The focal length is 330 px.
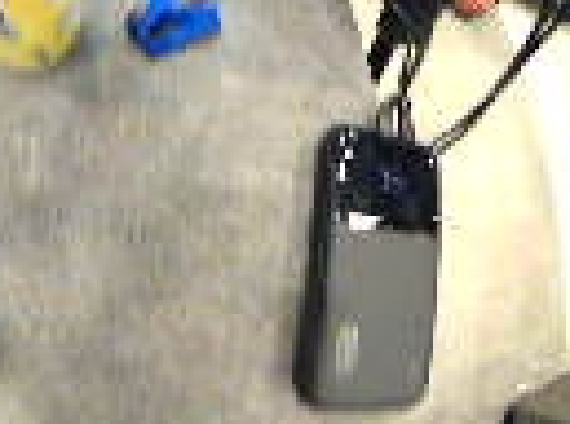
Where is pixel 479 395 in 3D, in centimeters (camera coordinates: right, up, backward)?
(57.4, -51.1, -81.3)

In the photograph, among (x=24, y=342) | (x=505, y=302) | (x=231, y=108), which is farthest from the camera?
(x=505, y=302)

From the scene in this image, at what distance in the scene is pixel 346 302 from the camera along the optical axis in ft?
0.504

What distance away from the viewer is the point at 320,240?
0.547 ft

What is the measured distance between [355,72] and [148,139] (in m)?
0.140

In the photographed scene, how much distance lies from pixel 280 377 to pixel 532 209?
1.188 meters

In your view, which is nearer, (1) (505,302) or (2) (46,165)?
(2) (46,165)

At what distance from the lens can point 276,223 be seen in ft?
0.589

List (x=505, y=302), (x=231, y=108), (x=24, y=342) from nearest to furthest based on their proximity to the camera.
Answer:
(x=24, y=342) < (x=231, y=108) < (x=505, y=302)

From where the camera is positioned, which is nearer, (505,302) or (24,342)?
(24,342)

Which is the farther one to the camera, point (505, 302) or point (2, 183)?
point (505, 302)

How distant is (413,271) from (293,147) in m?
0.093

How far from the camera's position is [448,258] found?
33.79 inches

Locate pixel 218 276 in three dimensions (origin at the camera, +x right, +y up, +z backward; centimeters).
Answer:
(-3.3, -3.3, -16.6)

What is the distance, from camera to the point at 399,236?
0.547 feet

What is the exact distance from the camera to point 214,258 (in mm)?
167

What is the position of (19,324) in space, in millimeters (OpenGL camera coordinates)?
(-134, -58, -132)

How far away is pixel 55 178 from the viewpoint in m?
0.152

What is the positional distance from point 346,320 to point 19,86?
226 mm

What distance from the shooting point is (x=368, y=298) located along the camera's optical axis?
0.514ft

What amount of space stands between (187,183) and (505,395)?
45.12 inches

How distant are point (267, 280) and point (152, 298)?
6.0 centimetres

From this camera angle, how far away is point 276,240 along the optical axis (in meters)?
0.177
